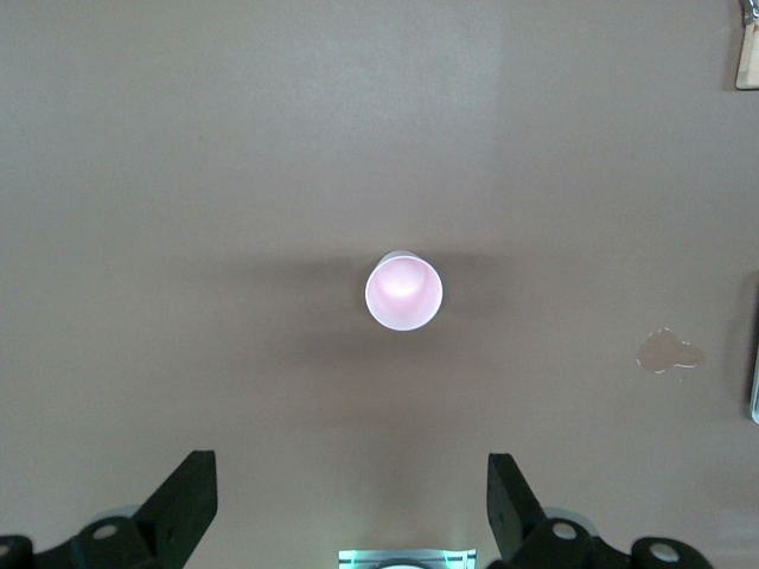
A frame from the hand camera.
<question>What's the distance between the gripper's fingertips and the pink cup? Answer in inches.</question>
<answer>14.9 inches</answer>
